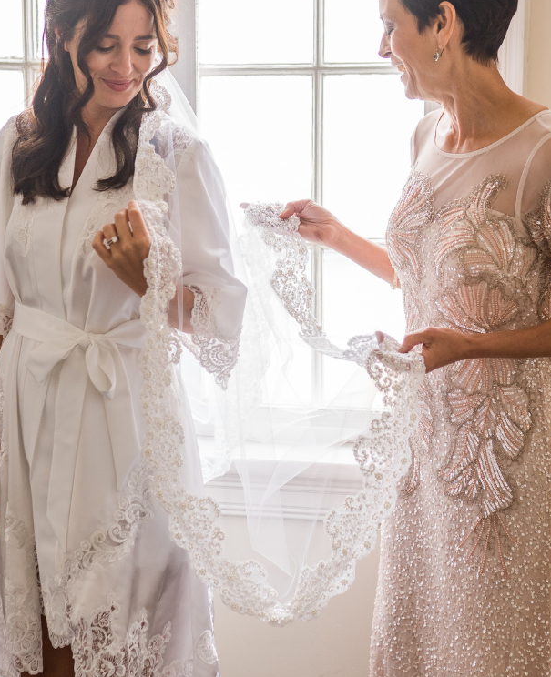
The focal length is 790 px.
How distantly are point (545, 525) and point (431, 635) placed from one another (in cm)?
29

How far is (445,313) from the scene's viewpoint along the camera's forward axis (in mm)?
1381

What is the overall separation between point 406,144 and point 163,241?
0.92m

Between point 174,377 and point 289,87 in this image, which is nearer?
point 174,377

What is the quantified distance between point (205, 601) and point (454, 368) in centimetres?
61

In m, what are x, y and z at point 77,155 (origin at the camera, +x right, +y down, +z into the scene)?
(-0.37, -0.34, 1.49)

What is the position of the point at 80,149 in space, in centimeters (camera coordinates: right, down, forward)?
(-36, -35, 149)

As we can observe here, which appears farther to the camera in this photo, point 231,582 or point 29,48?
point 29,48

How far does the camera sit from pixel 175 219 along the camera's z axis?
1360 mm

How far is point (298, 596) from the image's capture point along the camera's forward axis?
51.3 inches

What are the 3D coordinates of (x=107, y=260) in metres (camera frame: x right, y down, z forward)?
(-0.27, -0.12, 1.28)

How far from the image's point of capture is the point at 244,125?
201 centimetres

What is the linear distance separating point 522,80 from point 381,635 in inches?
47.3

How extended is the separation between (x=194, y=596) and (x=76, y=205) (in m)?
0.73

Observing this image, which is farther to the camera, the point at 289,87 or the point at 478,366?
the point at 289,87

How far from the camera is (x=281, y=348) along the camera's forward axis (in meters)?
1.45

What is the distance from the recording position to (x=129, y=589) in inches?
53.1

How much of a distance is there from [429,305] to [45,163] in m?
0.74

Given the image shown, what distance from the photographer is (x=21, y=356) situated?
145cm

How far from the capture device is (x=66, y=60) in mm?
1479

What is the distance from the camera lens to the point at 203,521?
4.22 feet
